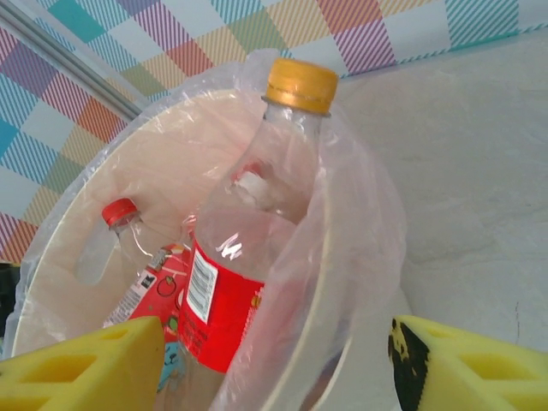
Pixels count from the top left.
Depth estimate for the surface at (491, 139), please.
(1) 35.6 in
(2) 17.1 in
2
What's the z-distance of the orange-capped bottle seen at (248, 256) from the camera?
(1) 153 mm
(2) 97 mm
1
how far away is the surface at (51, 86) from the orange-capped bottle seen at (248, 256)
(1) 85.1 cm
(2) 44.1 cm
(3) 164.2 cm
1
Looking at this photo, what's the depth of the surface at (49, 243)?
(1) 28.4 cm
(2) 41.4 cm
1
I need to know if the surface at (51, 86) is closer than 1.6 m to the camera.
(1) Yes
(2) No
1
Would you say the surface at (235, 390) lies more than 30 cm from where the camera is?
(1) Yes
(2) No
2
